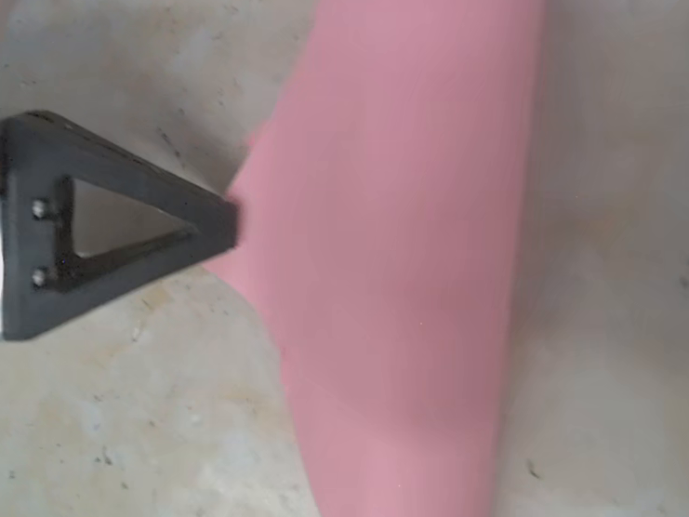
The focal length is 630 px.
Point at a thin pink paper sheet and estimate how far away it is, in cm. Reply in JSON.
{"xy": [377, 190], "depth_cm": 21.5}
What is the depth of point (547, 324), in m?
0.194
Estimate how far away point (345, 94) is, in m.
0.224
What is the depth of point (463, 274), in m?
0.203
